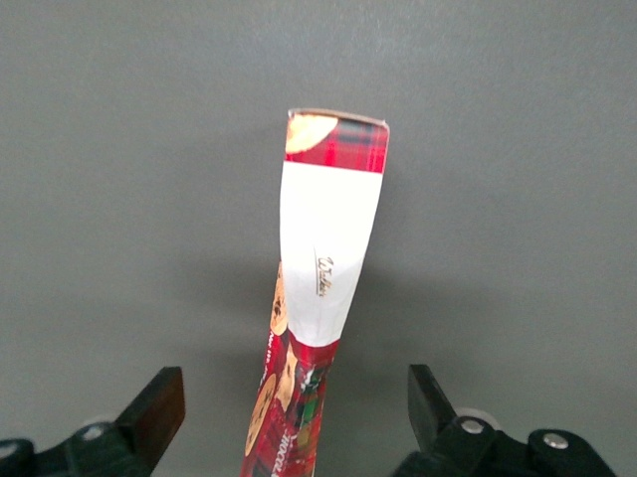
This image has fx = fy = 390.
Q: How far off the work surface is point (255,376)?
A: 0 mm
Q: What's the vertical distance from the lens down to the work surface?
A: 234 mm
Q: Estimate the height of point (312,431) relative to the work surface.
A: 79 mm
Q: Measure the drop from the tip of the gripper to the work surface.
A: 88 mm
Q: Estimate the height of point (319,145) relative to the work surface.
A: 85 mm
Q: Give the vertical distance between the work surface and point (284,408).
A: 77 mm
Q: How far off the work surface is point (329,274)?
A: 84 mm
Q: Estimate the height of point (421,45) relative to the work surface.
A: 0 mm
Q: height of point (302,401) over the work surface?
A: 82 mm
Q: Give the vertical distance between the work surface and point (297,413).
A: 82 mm
